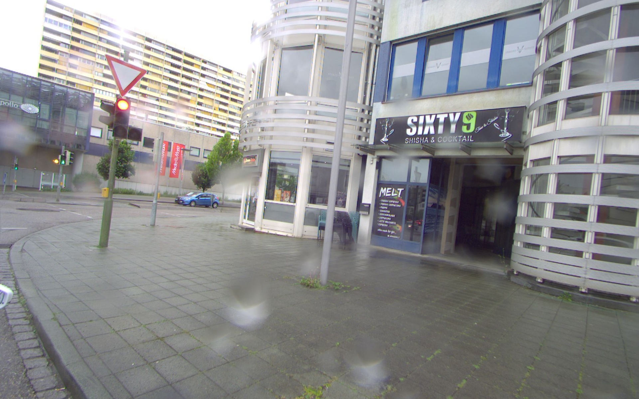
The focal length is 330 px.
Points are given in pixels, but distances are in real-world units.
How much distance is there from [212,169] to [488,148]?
1531 inches

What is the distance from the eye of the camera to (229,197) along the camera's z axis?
2428 inches

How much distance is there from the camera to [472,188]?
18299 mm

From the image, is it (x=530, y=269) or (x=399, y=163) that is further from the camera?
(x=399, y=163)

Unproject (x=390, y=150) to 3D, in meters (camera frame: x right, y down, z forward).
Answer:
(2.35, -1.88, 11.11)

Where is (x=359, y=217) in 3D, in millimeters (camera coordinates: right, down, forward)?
(1440, 337, 12122)

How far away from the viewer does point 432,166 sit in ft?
34.7

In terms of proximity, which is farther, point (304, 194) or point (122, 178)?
point (122, 178)

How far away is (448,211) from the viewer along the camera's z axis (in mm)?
11784

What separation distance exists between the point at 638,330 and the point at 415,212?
6323 mm

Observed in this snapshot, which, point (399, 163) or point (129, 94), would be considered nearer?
point (129, 94)

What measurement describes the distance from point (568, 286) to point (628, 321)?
1.07 meters

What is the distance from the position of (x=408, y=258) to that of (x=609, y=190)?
485cm

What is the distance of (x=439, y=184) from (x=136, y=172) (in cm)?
5205

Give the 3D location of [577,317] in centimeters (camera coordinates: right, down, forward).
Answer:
(465, 190, 595)

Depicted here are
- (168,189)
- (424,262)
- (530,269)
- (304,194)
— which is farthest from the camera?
(168,189)

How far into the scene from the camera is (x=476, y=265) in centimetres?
962

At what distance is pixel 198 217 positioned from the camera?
19.1 m

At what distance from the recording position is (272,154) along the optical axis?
13.2 metres

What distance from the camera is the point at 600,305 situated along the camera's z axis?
5968 millimetres

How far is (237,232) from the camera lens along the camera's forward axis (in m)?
12.6

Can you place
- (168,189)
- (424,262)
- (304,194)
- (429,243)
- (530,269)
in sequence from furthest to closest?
(168,189) > (304,194) > (429,243) > (424,262) > (530,269)

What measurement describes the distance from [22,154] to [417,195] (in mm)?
52955
